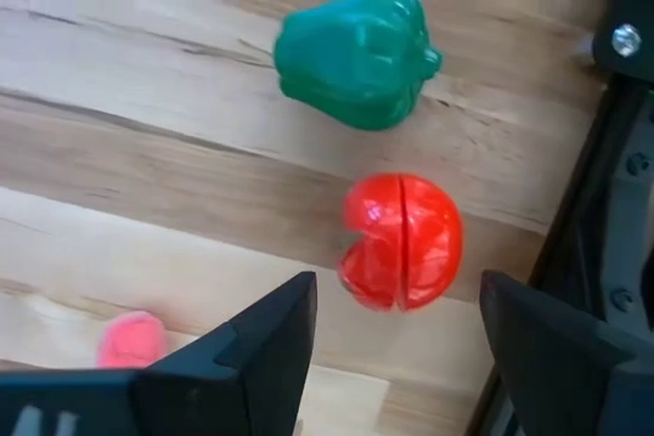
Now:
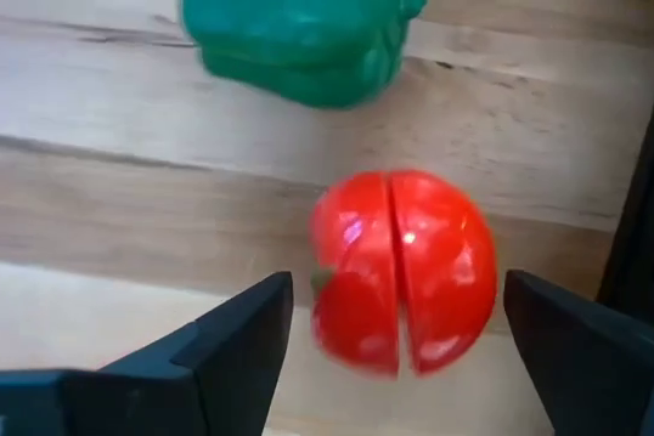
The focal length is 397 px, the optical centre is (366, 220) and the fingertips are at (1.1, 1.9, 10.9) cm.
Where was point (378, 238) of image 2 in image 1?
[390, 219]
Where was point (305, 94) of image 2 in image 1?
[350, 119]
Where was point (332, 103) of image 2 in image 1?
[367, 127]
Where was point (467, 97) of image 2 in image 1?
[457, 128]
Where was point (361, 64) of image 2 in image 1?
[393, 108]
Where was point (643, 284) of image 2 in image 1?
[559, 272]
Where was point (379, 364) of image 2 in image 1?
[380, 301]
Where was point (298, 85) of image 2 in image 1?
[347, 113]
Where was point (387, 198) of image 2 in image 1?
[400, 194]
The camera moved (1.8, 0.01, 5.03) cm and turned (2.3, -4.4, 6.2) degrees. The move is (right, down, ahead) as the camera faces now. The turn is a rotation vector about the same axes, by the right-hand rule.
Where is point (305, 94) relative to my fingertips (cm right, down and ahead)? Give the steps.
In image 1: (350, 119)
Lens distortion: small
Corrected for the turn = (350, 119) rotated by (-2.3, 4.4, -6.2) degrees = (371, 137)
Shift in x = 371 - 305 = 66 px
Pixels from centre = 371 - 366 = 5 px
Depth = (focal length · move right - pixels from centre · move ahead) / shift = (397 · 1.8 - 5 · 5.03) / 66 = (714.6 - 25.15) / 66 = 689.45 / 66 = 10.4 cm
Right of the camera = (x - centre x) · depth / focal length = (305 - 366) · 10.4 / 397 = -1.6 cm
Down from the camera = (y - centre y) · depth / focal length = (94 - 220) · 10.4 / 397 = -3.3 cm
From the fingertips = (right, down, depth) - fingertips = (-1.6, -3.3, 10.4) - (1.1, 1.9, 10.9) = (-2.7, -5.2, -0.5) cm
Between the fingers? no
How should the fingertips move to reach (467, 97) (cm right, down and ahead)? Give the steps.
In image 1: (457, 128)
Lens distortion: small
Corrected for the turn = (457, 128) rotated by (-2.3, 4.4, -6.2) degrees = (479, 132)
Shift in y = 132 - 97 = 35 px
Pixels from centre = 132 - 220 = -88 px
Depth = (focal length · move down - pixels from centre · move ahead) / shift = (397 · 0.01 - (-88) · 5.03) / 35 = (3.97 - (-442.64)) / 35 = 446.61 / 35 = 12.8 cm
Right of the camera = (x - centre x) · depth / focal length = (467 - 366) · 12.8 / 397 = 3.3 cm
Down from the camera = (y - centre y) · depth / focal length = (97 - 220) · 12.8 / 397 = -4.0 cm
From the fingertips = (right, down, depth) - fingertips = (3.3, -4.0, 12.8) - (1.1, 1.9, 10.9) = (2.2, -5.9, 1.9) cm
Between the fingers? no
